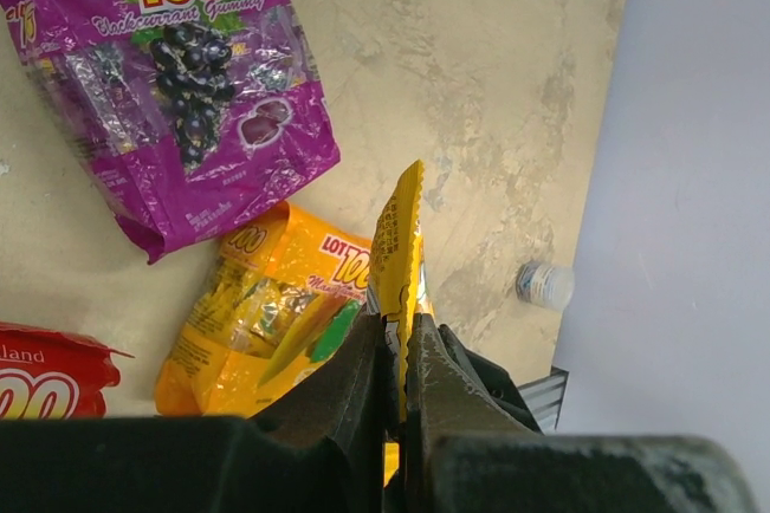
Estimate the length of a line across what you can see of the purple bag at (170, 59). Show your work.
Actual span ≈ 13.8 cm
Edge pixels: (55, 111), (291, 7)
Span in pixels = sqrt((291 - 55)^2 + (111 - 7)^2) = 258 px
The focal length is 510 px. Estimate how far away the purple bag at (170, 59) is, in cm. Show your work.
Depth = focal length * actual span / span in pixels = 510 * 13.8 / 258 = 27.3 cm
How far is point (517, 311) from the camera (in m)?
0.69
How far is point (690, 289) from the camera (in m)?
0.71
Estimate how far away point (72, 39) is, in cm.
22.4
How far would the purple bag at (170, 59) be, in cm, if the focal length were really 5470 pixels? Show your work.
Depth = focal length * actual span / span in pixels = 5470 * 13.8 / 258 = 292.6 cm
